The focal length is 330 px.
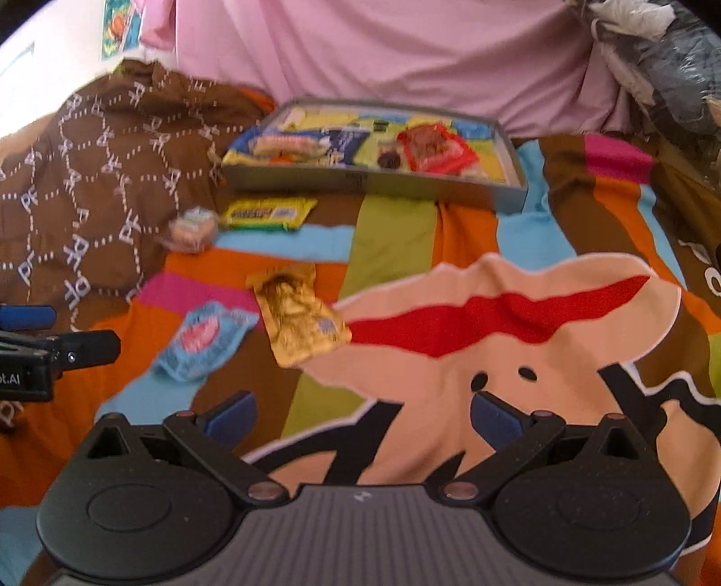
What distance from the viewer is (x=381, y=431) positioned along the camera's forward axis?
19.0cm

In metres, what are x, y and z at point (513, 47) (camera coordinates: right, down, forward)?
(0.243, -0.431, 0.373)

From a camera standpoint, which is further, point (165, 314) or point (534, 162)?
point (534, 162)

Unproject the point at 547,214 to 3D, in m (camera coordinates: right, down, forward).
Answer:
(0.200, -0.108, 0.315)

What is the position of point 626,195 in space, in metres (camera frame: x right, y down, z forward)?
(0.303, -0.136, 0.281)

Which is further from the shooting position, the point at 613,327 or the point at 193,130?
the point at 193,130

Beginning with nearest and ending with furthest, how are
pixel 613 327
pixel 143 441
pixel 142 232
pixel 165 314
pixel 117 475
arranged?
pixel 117 475 < pixel 143 441 < pixel 613 327 < pixel 165 314 < pixel 142 232

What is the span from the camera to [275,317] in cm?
27.1

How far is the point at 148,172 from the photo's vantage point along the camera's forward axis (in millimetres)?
320

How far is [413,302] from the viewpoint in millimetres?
279

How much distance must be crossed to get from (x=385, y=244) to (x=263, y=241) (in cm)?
11.8

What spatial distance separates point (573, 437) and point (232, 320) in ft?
0.828

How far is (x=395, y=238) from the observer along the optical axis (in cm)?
30.8

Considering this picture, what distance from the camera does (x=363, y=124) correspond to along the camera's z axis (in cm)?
47.3

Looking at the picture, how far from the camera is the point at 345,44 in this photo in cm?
42.0

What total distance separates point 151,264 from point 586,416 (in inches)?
15.43

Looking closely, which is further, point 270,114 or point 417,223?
point 270,114

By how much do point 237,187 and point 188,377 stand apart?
9.87 inches

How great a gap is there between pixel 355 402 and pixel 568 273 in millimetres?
208

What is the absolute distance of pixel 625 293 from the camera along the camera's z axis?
0.202 meters

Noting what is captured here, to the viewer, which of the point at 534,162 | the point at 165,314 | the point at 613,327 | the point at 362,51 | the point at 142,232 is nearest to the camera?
the point at 613,327

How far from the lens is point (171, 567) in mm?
32

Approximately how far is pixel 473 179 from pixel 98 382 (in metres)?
0.388
